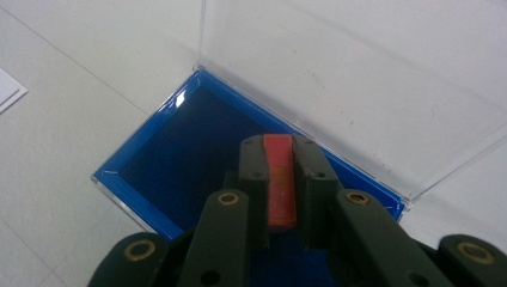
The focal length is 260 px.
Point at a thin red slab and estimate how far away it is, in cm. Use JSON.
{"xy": [279, 179], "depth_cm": 9.5}
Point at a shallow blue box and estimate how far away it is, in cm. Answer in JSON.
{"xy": [179, 144], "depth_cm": 13.8}
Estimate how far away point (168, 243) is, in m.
0.061
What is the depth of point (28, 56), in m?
0.178
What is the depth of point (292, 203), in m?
0.091
